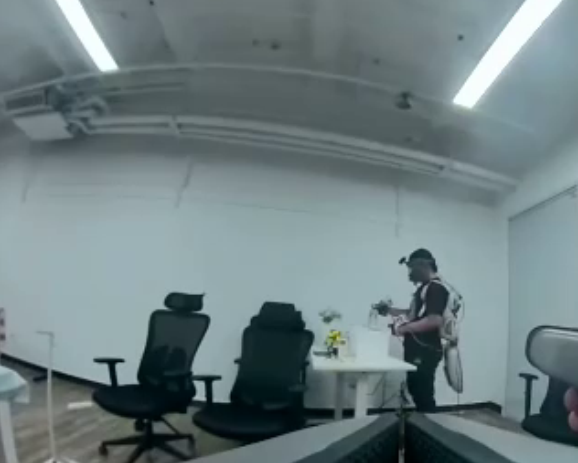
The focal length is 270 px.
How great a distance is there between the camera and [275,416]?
53.84 inches

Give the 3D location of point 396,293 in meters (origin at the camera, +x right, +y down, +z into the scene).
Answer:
(1.088, 0.644, 2.678)

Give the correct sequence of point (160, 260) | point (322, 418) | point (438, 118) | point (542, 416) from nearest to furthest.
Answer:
point (542, 416)
point (322, 418)
point (438, 118)
point (160, 260)

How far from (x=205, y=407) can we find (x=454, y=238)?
9.530 feet

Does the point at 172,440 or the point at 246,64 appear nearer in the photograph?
the point at 172,440

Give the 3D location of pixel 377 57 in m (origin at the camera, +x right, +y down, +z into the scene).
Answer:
(0.791, -1.878, 2.674)

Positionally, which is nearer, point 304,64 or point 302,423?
point 302,423

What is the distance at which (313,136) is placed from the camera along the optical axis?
8.820 feet

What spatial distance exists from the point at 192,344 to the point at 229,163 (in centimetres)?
203.8

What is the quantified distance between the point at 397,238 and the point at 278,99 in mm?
2105

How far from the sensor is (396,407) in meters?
2.333

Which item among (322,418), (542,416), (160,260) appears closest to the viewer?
(542,416)

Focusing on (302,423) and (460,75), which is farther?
(460,75)

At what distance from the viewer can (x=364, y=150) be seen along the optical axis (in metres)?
2.723

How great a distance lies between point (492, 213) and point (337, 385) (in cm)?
280.6

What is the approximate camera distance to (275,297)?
2.795 m

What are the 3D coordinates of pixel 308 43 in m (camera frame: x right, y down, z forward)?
(0.070, -1.980, 2.780)

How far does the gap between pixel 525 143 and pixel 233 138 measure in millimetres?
3212

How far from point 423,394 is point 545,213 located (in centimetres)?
215.2

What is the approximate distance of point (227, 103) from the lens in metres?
3.326

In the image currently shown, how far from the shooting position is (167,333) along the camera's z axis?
2.015 meters

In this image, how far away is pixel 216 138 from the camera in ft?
9.742

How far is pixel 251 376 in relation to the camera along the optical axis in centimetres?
173.7
